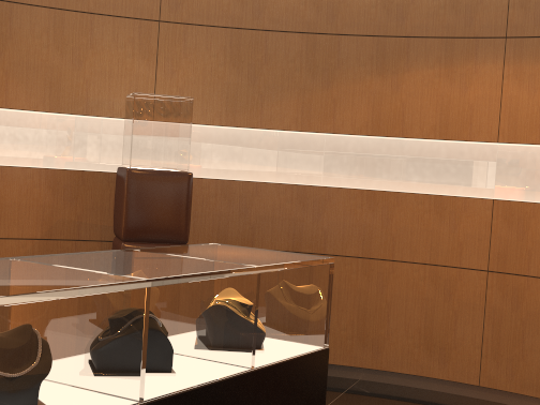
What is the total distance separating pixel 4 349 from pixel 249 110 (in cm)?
502

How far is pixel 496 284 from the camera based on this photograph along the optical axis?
22.2ft

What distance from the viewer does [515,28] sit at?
669 centimetres

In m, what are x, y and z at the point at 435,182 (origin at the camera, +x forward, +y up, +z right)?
(6.98, 0.15, 1.21)

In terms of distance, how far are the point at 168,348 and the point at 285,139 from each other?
173 inches

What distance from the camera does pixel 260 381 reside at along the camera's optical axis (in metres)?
3.45

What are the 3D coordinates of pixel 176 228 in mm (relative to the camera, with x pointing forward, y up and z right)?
(6346, -175, -626)

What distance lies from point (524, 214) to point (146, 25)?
10.1 ft

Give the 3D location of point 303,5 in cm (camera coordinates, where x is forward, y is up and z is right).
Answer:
(718, 149, 26)

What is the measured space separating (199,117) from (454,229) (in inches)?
81.6

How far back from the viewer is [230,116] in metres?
7.21

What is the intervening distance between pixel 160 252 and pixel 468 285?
374 centimetres

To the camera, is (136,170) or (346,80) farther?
(346,80)

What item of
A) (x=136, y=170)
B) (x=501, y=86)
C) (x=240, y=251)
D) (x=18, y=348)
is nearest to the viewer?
(x=18, y=348)

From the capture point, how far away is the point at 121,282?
272 cm

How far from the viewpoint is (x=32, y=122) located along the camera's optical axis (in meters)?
6.79

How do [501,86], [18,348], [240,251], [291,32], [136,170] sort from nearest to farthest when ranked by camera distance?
[18,348] → [240,251] → [136,170] → [501,86] → [291,32]

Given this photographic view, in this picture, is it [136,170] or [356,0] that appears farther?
[356,0]

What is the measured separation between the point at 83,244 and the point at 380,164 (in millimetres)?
2291

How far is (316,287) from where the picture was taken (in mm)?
3802

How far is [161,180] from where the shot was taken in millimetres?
6297

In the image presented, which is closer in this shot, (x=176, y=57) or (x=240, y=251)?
(x=240, y=251)

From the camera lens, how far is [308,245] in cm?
724
